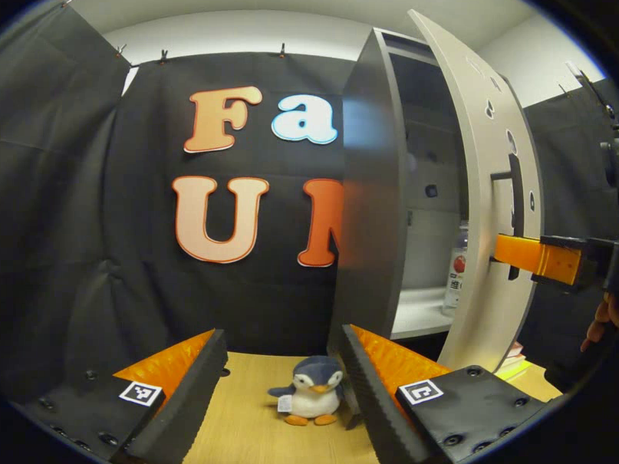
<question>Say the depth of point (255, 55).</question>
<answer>Approx. 77.9cm.</answer>
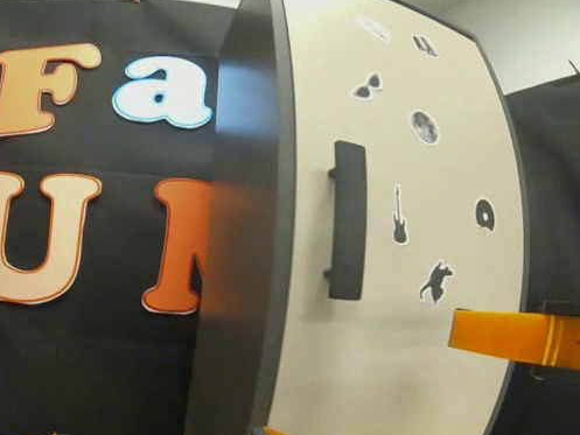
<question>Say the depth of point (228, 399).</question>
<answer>Approx. 36.3cm.</answer>
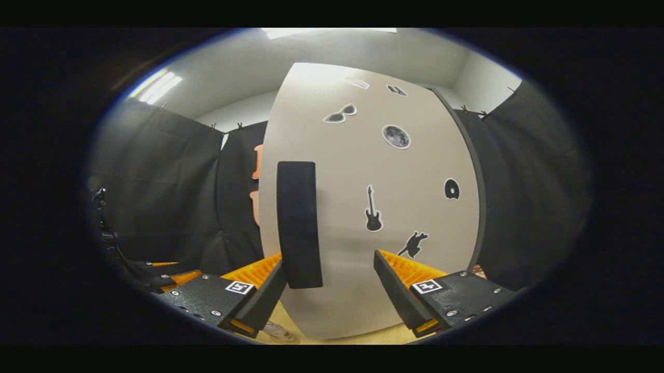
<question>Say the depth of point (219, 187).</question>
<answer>Approx. 77.1cm.</answer>
